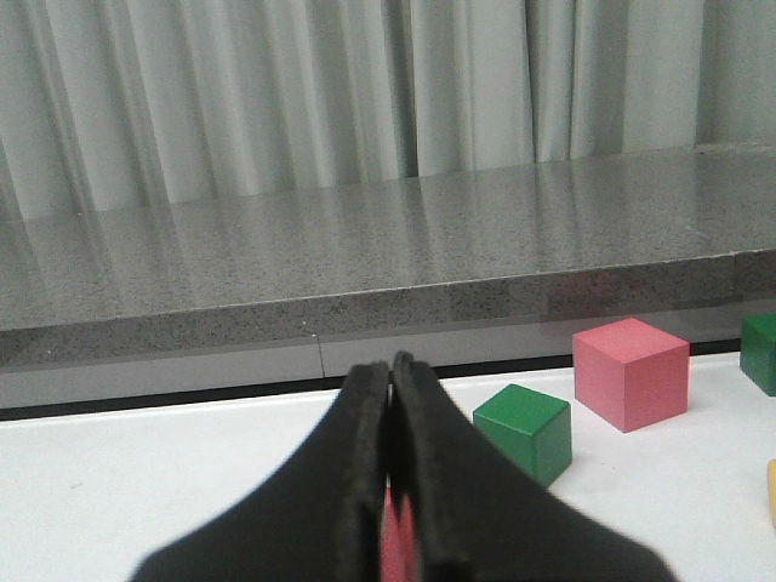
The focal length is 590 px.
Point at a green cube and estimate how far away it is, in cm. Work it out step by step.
Location: (524, 421)
Edges: (500, 392), (569, 462)
Size in pixels = sqrt((569 - 500)^2 + (462 - 392)^2) = 98 px
True size: about 6.7 cm
Depth = focal length * true size / size in pixels = 590 * 6.7 / 98 = 40.3 cm
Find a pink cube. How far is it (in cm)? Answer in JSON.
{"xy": [632, 366], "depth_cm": 44.4}
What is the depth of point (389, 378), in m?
0.121
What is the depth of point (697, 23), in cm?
104.5
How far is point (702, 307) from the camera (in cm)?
54.0
